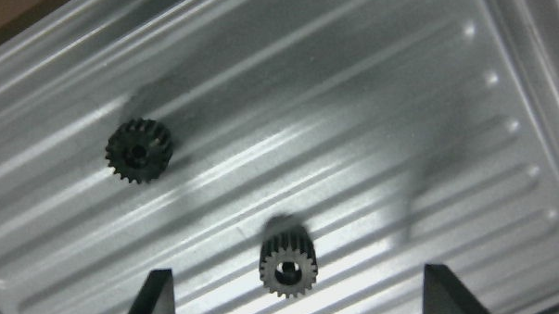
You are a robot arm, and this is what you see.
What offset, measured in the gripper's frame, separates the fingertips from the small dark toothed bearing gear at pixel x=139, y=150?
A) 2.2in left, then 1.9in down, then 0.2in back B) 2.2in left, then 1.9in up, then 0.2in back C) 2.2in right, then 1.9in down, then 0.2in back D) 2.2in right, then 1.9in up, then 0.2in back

B

